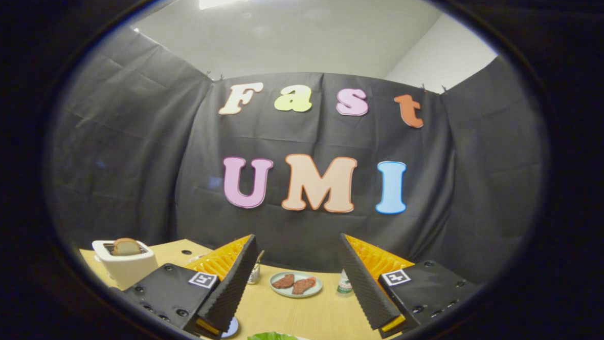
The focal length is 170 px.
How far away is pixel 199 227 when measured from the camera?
2.621ft

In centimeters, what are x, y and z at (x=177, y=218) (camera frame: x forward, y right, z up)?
(81.5, -79.7, -35.5)

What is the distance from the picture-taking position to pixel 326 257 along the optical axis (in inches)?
28.40

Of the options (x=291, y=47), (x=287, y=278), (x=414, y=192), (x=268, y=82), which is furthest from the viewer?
(x=291, y=47)

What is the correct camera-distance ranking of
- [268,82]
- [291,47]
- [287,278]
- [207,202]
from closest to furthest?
[287,278] < [207,202] < [268,82] < [291,47]

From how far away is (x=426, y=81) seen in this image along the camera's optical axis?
95.7cm

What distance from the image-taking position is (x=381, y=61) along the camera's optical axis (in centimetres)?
144.3

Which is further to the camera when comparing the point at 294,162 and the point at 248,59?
the point at 248,59

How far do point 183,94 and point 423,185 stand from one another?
1646 millimetres

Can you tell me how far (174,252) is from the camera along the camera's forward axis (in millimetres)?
521

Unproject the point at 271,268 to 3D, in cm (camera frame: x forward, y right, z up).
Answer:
(65.0, -14.1, -52.4)

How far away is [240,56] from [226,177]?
5.642 ft

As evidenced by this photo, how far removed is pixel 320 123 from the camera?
853 millimetres

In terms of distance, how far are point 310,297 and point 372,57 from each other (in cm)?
241.3

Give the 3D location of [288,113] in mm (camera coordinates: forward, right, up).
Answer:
(883, -74, 360)

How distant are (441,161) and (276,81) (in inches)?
46.16

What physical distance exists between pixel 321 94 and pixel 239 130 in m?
0.538

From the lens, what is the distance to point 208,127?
91.8 centimetres

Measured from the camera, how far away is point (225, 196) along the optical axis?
2.707 ft

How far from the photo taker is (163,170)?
2.506 feet

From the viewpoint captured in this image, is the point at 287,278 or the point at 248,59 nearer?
the point at 287,278

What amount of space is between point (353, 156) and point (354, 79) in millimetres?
627

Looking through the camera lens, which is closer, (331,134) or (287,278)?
(287,278)
